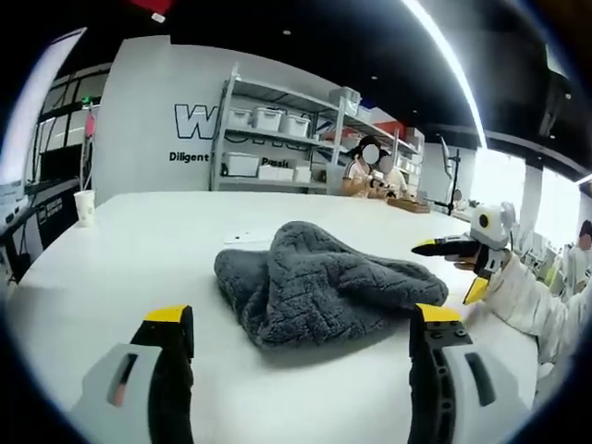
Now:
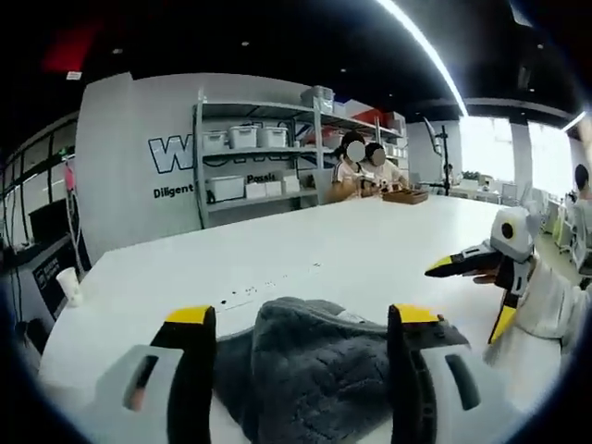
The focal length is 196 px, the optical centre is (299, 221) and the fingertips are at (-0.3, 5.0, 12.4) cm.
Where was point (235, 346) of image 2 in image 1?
[249, 257]
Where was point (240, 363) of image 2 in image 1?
[255, 268]
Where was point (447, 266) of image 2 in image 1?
[430, 246]
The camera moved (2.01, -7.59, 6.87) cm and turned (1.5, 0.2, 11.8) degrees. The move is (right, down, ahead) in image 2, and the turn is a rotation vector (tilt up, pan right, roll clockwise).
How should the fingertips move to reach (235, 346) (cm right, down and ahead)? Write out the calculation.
Same point in image 1: (249, 257)
Lens distortion: too large to triangulate
Depth: about 18.3 cm
Right of the camera: about -7.4 cm
Down from the camera: about 14.3 cm
Offset = (right, down, depth) - fingertips = (-7.4, 14.3, 18.3) - (-0.3, 5.0, 12.4) = (-7.1, 9.3, 5.9) cm
Is that point where the fingertips would close? no
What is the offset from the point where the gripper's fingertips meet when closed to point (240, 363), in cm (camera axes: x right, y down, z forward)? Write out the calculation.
Same point in image 1: (255, 268)
Lens distortion: too large to triangulate
Depth: about 16.1 cm
Right of the camera: about -6.2 cm
Down from the camera: about 14.9 cm
Offset = (right, down, depth) - fingertips = (-6.2, 14.9, 16.1) - (-0.3, 5.0, 12.4) = (-5.9, 9.9, 3.7) cm
Is that point where the fingertips would close? no
